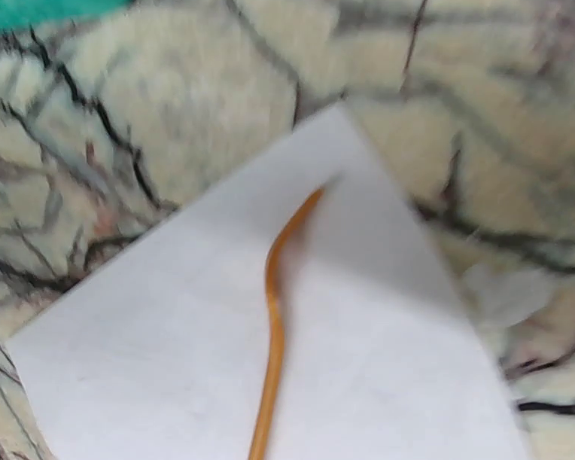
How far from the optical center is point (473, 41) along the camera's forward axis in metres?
0.18

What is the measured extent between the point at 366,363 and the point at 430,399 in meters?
0.03

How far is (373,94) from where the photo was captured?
0.634 feet

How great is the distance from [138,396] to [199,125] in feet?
0.39

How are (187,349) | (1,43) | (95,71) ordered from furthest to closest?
(1,43) → (95,71) → (187,349)

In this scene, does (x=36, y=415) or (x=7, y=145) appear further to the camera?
(x=7, y=145)

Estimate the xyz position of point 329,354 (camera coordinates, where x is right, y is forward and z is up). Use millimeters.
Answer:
(17, 186, -46)

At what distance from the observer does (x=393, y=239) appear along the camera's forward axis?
0.19 m

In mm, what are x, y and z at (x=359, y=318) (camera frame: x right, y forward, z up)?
(27, 186, -32)

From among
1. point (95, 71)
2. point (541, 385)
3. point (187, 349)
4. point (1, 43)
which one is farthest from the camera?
point (1, 43)

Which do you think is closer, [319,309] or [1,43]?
[319,309]

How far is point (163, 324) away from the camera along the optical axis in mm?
205

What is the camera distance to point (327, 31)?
20.0 cm

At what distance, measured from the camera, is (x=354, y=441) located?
181mm

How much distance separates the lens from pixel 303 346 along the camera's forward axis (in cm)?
18.9

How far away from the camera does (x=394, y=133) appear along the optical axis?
0.19m

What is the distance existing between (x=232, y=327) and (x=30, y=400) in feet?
0.38

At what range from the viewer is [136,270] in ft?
0.69

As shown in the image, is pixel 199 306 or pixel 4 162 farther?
pixel 4 162

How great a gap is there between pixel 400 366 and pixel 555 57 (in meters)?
0.14

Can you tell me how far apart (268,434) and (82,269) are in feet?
0.37

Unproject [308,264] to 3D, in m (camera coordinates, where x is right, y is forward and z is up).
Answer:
(0.008, 0.193, -0.013)

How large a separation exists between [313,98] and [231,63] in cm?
4.0
